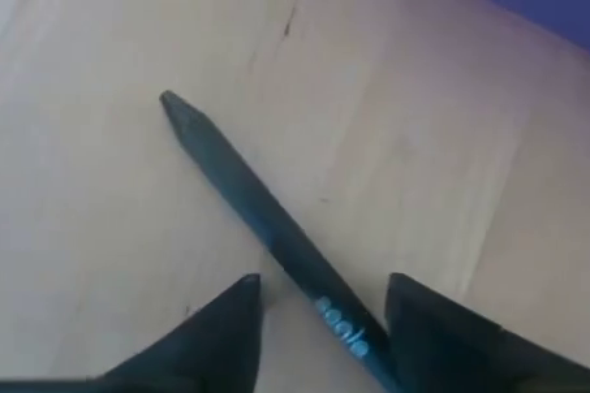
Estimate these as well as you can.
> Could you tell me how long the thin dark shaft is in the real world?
8.4 cm
